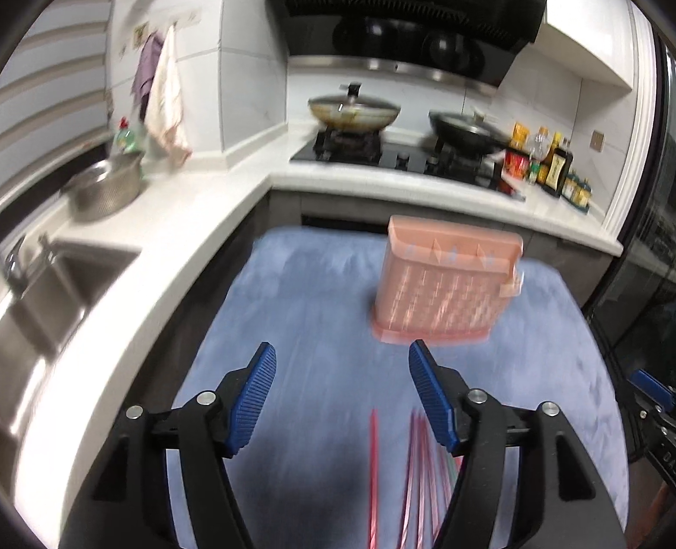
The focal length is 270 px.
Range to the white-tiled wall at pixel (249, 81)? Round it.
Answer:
0.65 m
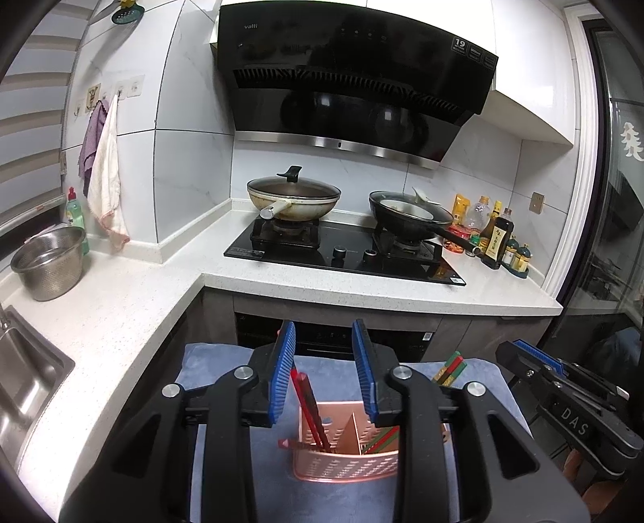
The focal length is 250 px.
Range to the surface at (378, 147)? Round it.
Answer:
0.92 m
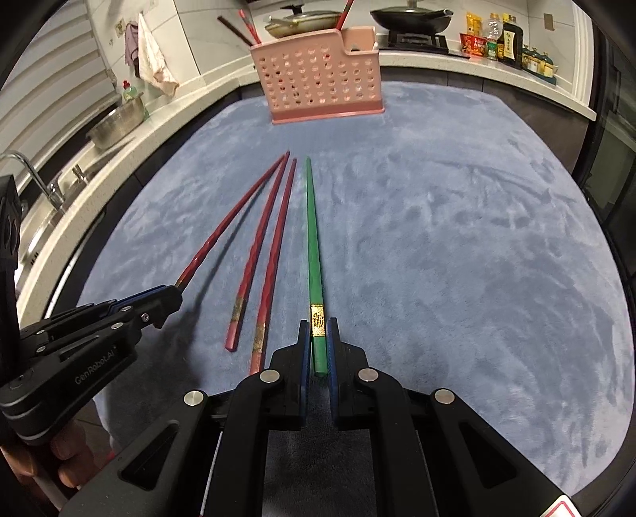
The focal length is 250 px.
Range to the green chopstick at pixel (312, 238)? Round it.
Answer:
0.19 m
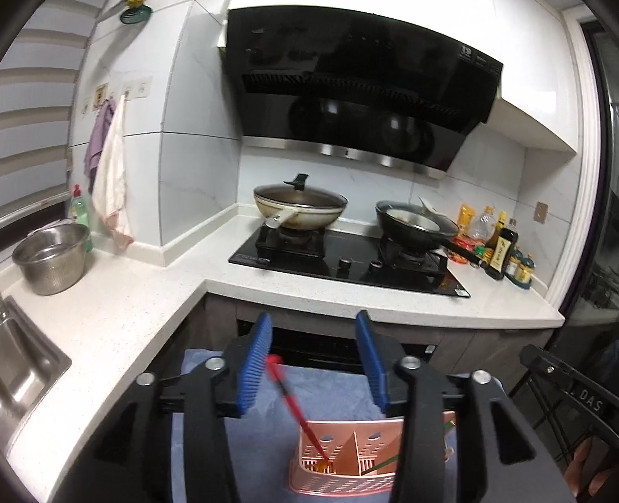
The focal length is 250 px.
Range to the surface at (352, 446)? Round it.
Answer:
0.21 m
